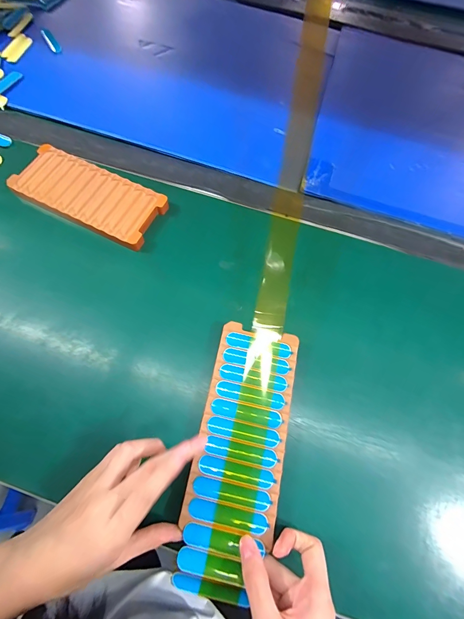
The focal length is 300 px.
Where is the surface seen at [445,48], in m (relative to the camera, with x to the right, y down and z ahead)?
(0.389, -0.479, 0.564)

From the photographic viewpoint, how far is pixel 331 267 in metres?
0.348

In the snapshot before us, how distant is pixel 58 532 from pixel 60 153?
387 millimetres

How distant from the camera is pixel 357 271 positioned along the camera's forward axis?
1.146 feet

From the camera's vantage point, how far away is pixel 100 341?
0.293 m

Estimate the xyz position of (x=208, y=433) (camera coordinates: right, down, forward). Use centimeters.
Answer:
(-2.1, 10.6, 25.7)

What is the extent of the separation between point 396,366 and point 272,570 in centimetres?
21.3

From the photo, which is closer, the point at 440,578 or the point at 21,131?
the point at 440,578

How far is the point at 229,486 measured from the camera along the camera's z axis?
0.244 metres

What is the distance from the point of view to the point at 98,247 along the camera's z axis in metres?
0.319

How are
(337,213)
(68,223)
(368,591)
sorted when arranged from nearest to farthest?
(368,591) < (68,223) < (337,213)

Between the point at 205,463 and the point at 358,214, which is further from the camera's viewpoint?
the point at 358,214

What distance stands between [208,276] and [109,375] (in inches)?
5.59

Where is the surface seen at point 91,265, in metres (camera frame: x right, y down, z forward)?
(-0.151, -0.047, 0.315)

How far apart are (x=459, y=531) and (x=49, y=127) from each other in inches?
24.69

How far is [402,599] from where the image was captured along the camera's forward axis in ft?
0.795

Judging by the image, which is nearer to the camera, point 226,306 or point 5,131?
point 226,306

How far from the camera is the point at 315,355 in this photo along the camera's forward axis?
12.34 inches

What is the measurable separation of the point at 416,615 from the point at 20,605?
0.946 ft

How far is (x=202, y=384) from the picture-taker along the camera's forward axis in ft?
0.943

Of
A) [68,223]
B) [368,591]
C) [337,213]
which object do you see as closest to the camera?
[368,591]

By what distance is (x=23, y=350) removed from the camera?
11.15 inches

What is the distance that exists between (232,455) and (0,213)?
0.377m
